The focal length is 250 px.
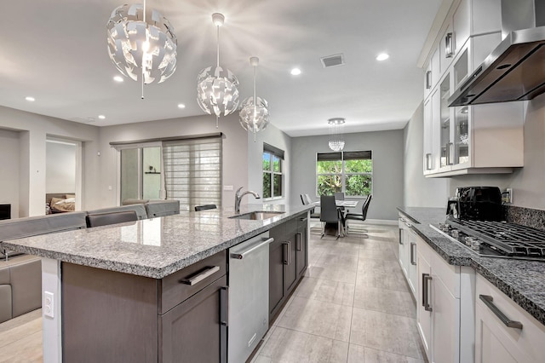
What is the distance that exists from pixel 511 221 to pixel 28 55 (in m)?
5.00

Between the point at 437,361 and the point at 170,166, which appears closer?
the point at 437,361

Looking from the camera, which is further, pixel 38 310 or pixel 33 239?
pixel 38 310

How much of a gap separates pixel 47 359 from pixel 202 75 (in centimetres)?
223

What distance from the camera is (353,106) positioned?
16.4 ft

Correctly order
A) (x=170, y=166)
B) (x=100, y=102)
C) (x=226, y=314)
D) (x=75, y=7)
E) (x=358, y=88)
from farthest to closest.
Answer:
(x=170, y=166)
(x=100, y=102)
(x=358, y=88)
(x=75, y=7)
(x=226, y=314)

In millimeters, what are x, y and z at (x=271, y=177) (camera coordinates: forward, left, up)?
(6969, 36, 107)

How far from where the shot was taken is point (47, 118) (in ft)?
18.4

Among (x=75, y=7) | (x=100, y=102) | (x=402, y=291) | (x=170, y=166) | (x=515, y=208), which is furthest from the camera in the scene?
(x=170, y=166)

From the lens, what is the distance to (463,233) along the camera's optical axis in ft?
4.93

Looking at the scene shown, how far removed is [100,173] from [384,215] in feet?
26.5

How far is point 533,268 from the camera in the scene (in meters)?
0.92

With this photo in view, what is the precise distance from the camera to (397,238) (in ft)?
17.9

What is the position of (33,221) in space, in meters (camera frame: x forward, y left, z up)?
(2.23, 2.13, -0.36)

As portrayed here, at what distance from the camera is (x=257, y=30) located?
8.05 feet

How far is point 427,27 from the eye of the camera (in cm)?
239

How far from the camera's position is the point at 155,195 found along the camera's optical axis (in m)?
6.28

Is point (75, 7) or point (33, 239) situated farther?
point (75, 7)

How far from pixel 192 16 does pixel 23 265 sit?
267 cm

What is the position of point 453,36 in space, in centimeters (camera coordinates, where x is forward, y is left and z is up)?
(202, -146, 117)

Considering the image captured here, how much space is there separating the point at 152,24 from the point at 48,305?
1.69 meters

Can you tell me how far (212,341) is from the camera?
1266 millimetres

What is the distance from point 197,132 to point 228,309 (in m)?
4.91
